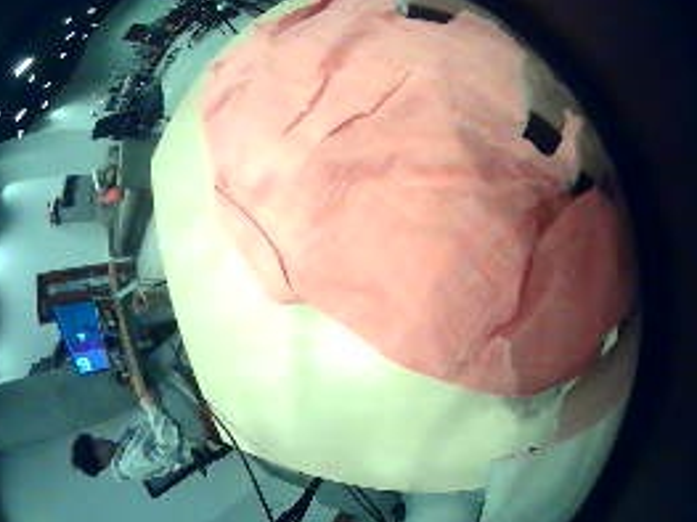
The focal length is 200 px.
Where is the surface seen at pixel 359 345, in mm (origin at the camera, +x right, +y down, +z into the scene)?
(11, 68, 156)

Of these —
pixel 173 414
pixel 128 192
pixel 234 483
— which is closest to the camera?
pixel 173 414

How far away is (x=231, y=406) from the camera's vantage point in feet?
0.73

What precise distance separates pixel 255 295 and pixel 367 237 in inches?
5.40

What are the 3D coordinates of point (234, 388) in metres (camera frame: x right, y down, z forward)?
(-0.160, 0.187, 0.218)

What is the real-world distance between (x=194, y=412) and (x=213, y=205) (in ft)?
3.57

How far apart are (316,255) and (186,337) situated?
1.106ft

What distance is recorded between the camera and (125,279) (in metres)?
2.27

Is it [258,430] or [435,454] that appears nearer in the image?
[435,454]

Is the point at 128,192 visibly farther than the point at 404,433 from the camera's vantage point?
Yes

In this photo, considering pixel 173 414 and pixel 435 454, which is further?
pixel 173 414

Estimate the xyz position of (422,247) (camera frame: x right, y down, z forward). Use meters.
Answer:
(0.045, -0.009, 0.124)

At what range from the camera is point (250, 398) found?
0.673 ft

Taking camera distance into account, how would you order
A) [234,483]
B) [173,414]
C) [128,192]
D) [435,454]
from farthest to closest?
[128,192]
[234,483]
[173,414]
[435,454]

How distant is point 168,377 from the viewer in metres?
0.58

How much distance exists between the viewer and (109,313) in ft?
2.28

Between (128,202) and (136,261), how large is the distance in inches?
64.72

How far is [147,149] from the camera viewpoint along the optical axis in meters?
1.73

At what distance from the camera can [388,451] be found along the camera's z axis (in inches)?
5.46

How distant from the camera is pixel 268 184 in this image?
179 mm

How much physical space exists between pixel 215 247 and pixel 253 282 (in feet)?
0.28

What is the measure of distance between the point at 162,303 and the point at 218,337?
101.98 inches

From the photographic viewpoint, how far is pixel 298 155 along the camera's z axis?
0.537ft
